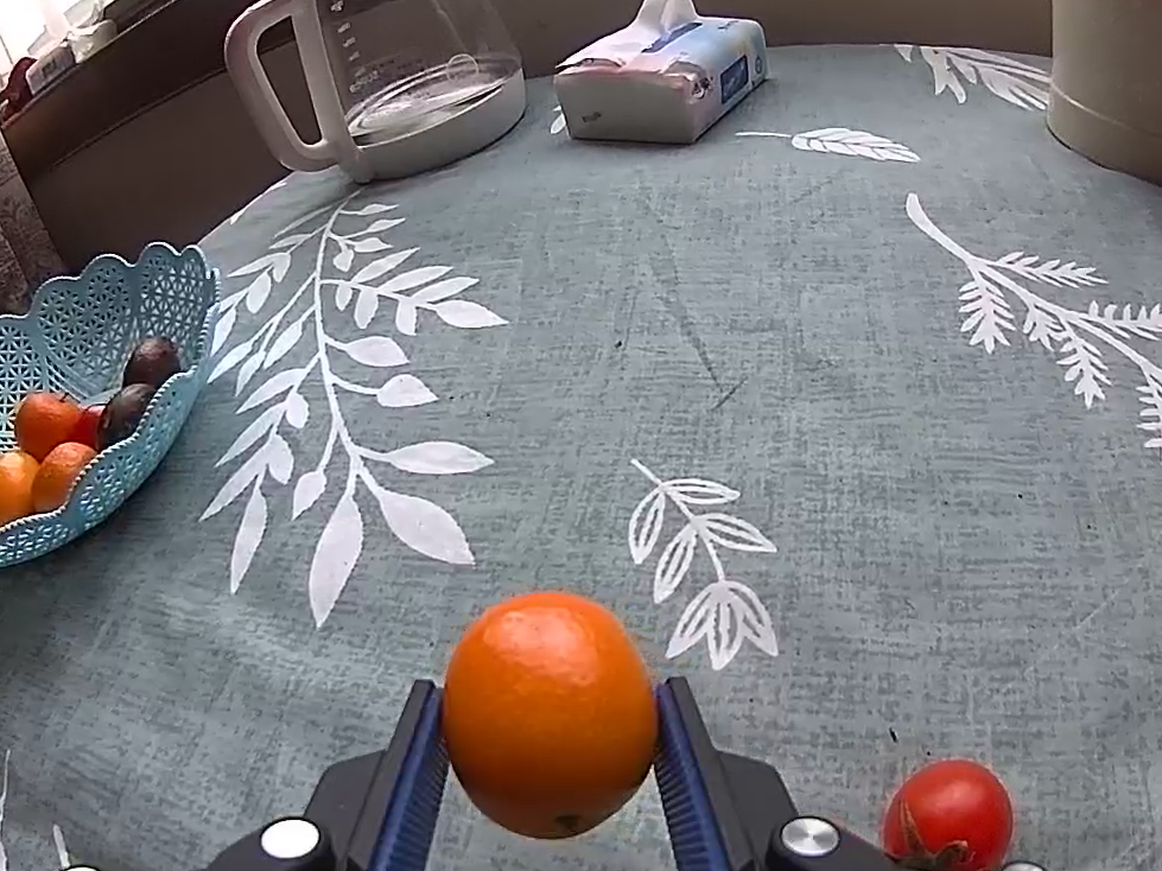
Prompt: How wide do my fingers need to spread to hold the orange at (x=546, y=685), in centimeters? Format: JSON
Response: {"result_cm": 3.2}

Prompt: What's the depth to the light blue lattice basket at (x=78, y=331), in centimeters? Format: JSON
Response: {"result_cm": 35.5}

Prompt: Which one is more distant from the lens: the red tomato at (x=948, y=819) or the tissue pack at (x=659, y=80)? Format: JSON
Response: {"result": "tissue pack"}

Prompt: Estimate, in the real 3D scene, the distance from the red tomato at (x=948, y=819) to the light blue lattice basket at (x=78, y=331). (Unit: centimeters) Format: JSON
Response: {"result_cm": 45.7}

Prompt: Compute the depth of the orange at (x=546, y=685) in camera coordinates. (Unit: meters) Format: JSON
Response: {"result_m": 0.104}

